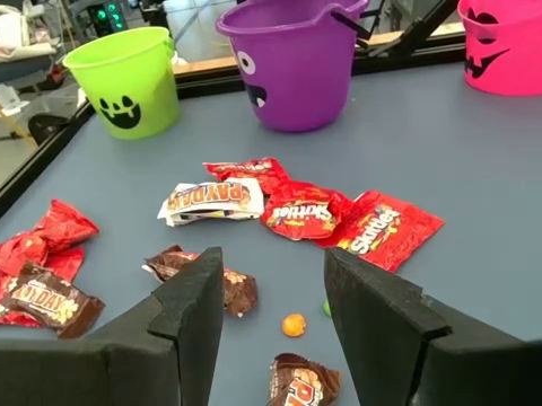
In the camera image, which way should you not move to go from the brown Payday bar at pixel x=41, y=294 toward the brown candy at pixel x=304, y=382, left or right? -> left
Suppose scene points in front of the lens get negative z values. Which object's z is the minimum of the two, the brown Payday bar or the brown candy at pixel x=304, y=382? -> the brown Payday bar
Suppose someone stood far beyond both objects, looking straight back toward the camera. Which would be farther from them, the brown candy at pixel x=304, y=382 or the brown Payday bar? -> the brown candy
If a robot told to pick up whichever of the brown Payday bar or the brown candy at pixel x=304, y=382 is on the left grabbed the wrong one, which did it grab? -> the brown candy
